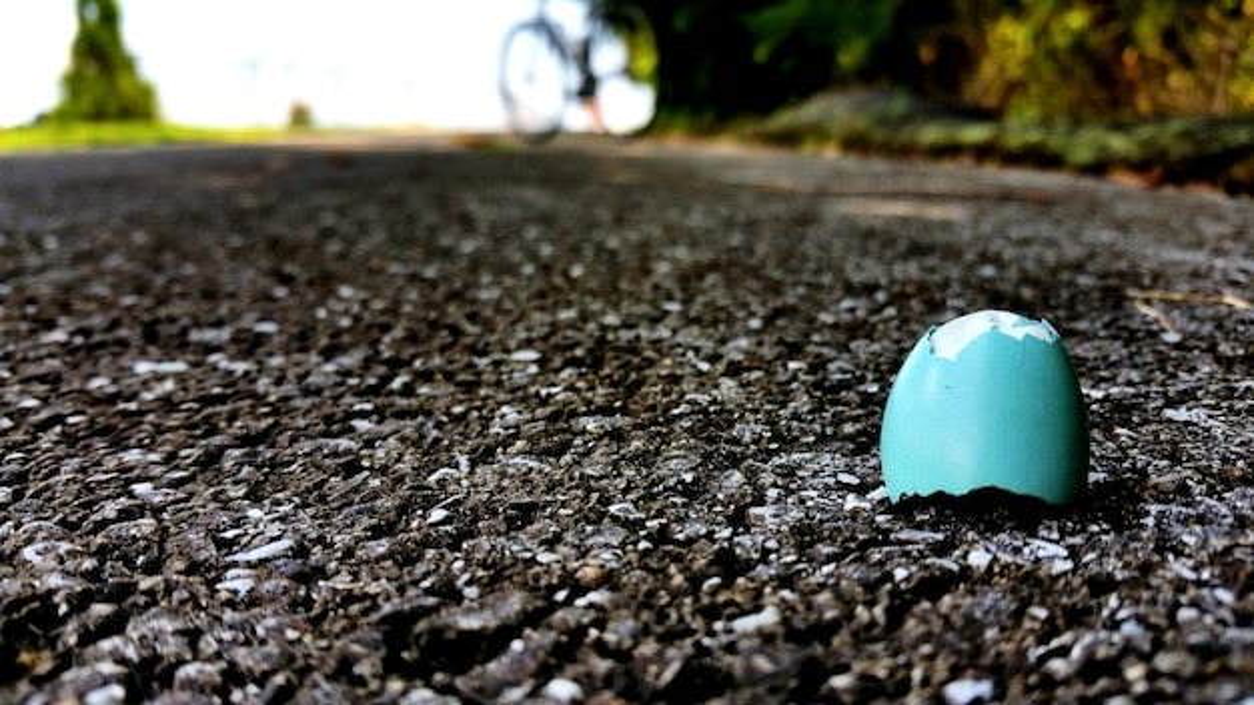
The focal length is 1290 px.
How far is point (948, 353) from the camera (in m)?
0.135
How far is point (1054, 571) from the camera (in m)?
0.125
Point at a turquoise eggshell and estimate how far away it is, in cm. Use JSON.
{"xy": [986, 417], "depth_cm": 13.2}
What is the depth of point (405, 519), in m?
0.141
